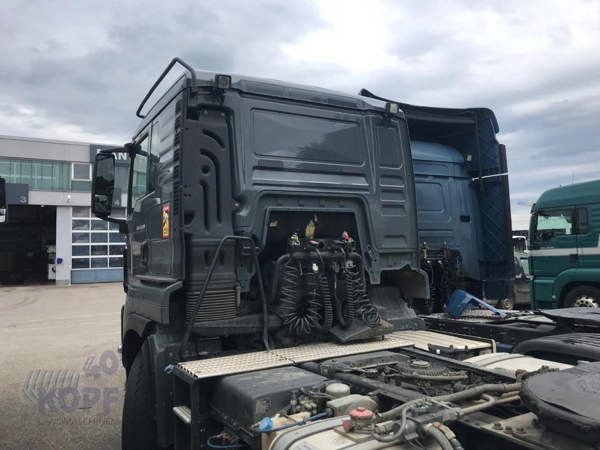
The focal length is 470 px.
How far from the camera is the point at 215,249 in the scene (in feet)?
10.9

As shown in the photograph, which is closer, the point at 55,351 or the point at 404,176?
the point at 404,176

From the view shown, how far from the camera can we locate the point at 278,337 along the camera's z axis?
357 cm

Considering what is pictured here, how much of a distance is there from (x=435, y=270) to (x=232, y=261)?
3278mm

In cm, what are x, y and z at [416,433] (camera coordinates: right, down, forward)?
(43, 78, 176)

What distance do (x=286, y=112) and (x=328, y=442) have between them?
2.61 metres

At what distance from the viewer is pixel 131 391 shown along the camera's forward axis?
3.65 meters

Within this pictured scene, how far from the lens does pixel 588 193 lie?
8961mm

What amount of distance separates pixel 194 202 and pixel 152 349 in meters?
1.05

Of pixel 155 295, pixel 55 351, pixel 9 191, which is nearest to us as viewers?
pixel 155 295

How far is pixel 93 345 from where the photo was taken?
891 cm

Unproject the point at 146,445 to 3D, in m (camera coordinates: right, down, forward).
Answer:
(-1.18, 1.70, 3.63)

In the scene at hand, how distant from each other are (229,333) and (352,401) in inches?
53.4

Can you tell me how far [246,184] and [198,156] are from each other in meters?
0.40

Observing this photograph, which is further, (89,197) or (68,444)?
(89,197)

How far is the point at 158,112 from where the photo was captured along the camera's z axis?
13.3 feet

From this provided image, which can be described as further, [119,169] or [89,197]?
[89,197]

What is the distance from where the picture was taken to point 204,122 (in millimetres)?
3428

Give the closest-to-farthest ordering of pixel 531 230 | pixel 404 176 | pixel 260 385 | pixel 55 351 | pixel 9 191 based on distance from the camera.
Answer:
pixel 260 385, pixel 404 176, pixel 55 351, pixel 531 230, pixel 9 191

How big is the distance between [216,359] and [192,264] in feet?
2.18

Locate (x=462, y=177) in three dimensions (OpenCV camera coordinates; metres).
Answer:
(2.18, -0.64, 6.34)

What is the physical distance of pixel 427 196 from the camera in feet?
19.7

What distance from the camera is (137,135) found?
4902mm
